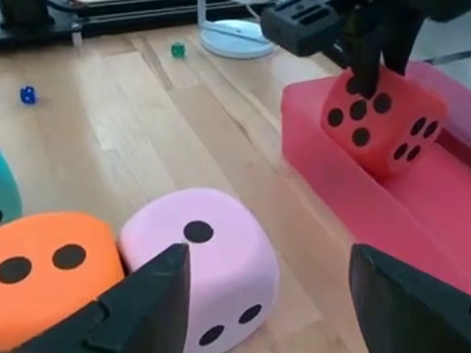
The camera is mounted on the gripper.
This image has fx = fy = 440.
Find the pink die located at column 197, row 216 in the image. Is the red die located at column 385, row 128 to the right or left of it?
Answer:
Right
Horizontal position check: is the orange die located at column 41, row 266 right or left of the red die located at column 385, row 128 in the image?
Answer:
Left
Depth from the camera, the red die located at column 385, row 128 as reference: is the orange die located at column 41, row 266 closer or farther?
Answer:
Closer
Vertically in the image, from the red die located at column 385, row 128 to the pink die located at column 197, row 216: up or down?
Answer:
Down
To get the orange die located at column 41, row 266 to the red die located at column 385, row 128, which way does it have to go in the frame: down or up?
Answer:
Up
